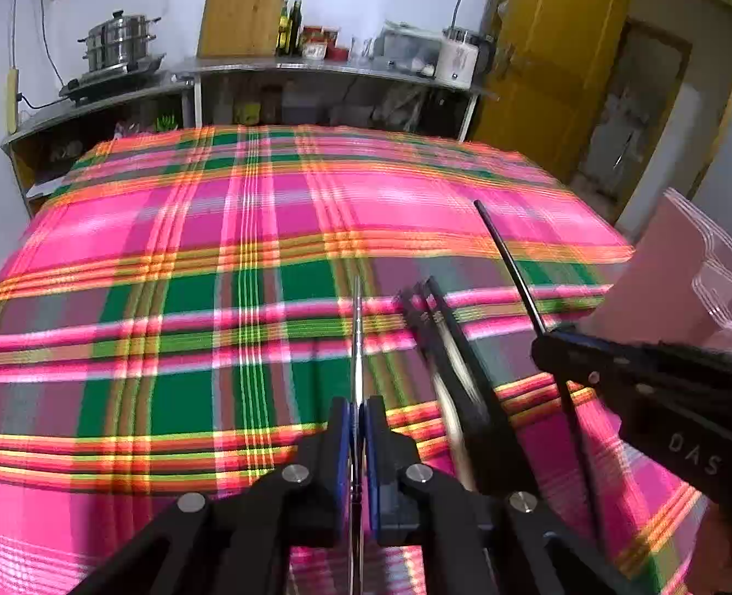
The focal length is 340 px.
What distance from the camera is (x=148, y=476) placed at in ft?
0.38

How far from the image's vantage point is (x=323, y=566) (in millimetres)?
108

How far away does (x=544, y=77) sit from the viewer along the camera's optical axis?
116.8cm

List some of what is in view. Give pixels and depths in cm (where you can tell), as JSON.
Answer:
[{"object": "steamer pot", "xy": [121, 44]}, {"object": "metal counter", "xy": [304, 68], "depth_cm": 87.3}, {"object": "yellow door", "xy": [557, 52]}, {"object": "thin silver utensil", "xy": [358, 338]}]

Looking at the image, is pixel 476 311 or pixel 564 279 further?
pixel 564 279

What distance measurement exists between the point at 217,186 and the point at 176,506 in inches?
11.64

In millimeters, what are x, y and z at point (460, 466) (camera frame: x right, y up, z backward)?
(48, -84, -149)

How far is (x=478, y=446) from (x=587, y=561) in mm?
122

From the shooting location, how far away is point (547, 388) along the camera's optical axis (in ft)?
0.63

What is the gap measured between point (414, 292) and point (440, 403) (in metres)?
0.08

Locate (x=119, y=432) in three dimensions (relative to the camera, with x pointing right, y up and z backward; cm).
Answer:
(-12.3, -6.5, -12.6)

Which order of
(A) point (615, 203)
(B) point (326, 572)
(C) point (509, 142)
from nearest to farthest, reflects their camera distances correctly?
(B) point (326, 572) < (C) point (509, 142) < (A) point (615, 203)

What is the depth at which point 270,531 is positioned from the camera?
5.5 centimetres

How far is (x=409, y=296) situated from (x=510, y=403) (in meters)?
0.10

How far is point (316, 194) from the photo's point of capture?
292 mm

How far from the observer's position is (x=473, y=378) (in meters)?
0.19

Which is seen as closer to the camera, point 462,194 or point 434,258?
point 434,258

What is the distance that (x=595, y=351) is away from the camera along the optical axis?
119 millimetres
